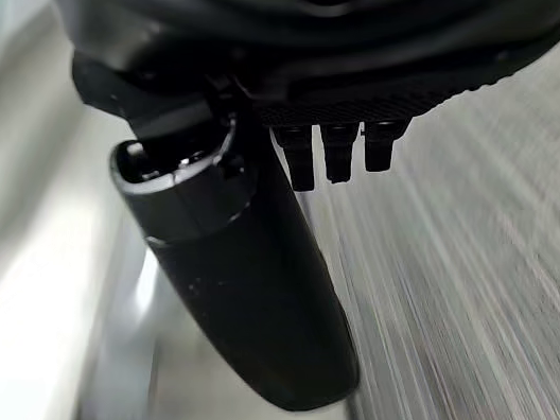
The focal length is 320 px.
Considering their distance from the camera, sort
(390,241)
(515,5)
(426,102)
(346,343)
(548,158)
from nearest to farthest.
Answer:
(515,5), (426,102), (346,343), (548,158), (390,241)

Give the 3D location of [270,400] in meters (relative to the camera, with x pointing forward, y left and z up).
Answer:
(0.086, 0.002, -0.050)

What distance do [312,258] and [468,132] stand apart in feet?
2.058

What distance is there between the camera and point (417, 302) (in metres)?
0.518

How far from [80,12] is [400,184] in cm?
64.5

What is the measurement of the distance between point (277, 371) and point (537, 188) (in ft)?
1.787

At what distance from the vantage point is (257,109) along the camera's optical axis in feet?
0.209

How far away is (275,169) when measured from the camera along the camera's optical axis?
0.065 metres

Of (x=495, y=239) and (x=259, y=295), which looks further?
(x=495, y=239)

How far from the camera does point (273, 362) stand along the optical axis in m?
0.080

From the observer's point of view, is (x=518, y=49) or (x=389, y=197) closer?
(x=518, y=49)

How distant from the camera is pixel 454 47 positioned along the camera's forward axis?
0.047m

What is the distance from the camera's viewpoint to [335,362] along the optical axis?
83 millimetres

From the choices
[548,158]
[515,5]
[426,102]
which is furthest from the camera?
[548,158]

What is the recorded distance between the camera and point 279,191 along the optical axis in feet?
0.214

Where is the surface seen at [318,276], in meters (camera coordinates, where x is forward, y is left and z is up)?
(0.076, -0.009, -0.016)

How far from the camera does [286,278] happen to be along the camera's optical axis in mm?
69

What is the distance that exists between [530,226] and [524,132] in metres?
0.169

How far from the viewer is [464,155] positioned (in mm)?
562

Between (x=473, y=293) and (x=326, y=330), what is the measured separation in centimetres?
48.4

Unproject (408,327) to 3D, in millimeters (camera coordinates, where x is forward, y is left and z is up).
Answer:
(515, -209, -189)

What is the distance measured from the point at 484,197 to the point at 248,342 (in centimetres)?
55.2

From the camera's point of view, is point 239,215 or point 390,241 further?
point 390,241
